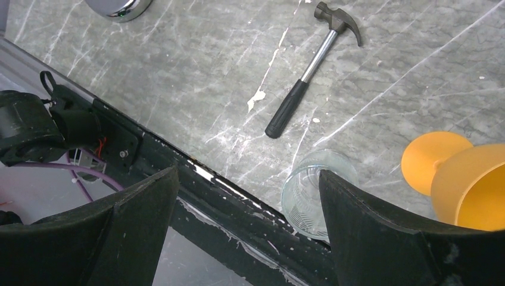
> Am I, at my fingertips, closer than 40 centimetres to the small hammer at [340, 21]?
Yep
